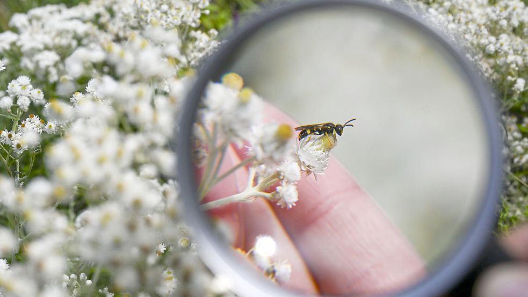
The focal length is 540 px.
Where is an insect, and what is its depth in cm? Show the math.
Location: (322, 129)
Edges: (295, 130), (353, 125)
Size in pixels = √((353 − 295)² + (130 − 125)²) = 58 px
Actual size ≈ 1.2 cm
Distance = focal length × actual size / size in pixels = 540 × 1.2 / 58 = 11.2 cm
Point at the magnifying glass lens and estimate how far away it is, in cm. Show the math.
Location: (341, 151)
Edges: (195, 116), (485, 187)
Size in pixels = √((485 − 195)² + (187 − 116)²) = 299 px
Actual size ≈ 6.0 cm
Distance = focal length × actual size / size in pixels = 540 × 6.0 / 299 = 10.8 cm
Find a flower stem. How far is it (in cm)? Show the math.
Location: (245, 193)
Edges: (202, 209), (278, 179)
Size in pixels = √((278 − 202)² + (209 − 179)²) = 82 px
Actual size ≈ 1.5 cm
Distance = focal length × actual size / size in pixels = 540 × 1.5 / 82 = 9.9 cm
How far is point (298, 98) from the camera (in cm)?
11.6
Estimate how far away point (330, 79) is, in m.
0.116
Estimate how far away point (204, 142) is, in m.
0.092
